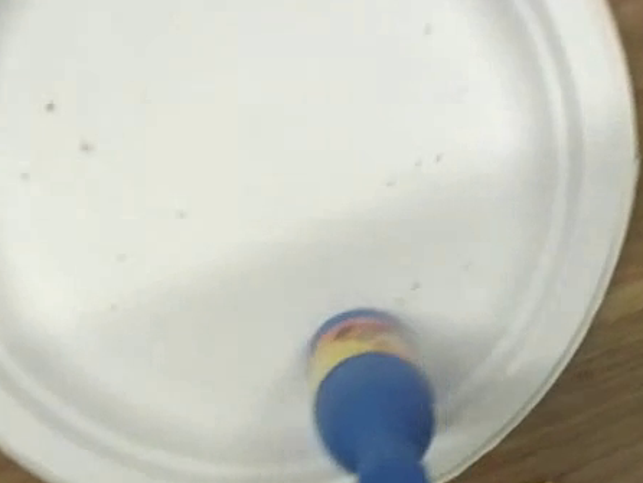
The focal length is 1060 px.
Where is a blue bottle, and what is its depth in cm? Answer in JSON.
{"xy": [375, 401], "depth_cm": 26.9}
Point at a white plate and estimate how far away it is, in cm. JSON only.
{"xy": [234, 108], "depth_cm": 30.9}
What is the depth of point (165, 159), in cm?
31.1
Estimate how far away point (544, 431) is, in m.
0.367
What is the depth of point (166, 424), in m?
0.334
